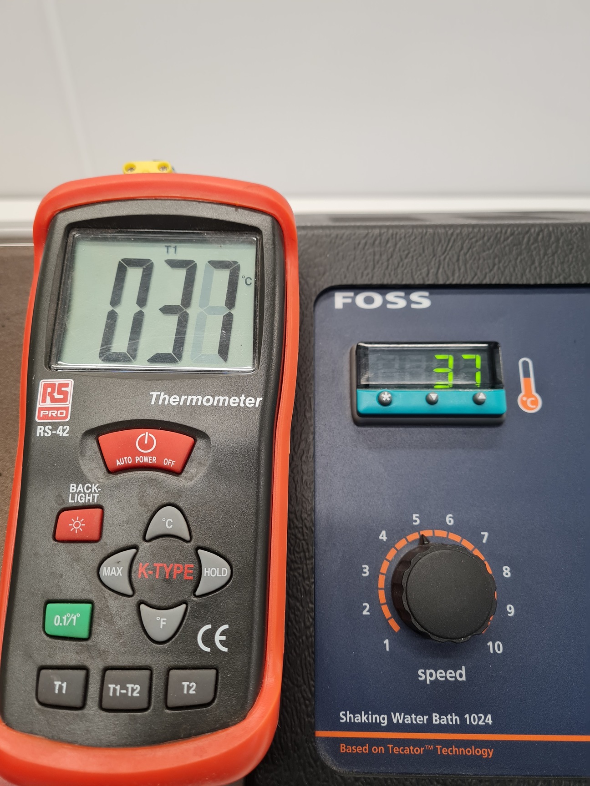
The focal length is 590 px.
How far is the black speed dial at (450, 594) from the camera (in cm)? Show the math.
Edge pixels: (443, 543), (443, 641)
Real span ≈ 2.8 cm
Span in the image = 641 − 543 = 98 px
Distance from the camera = focal length × real span ÷ span in the image = 590 × 2.8 ÷ 98 = 16.9 cm
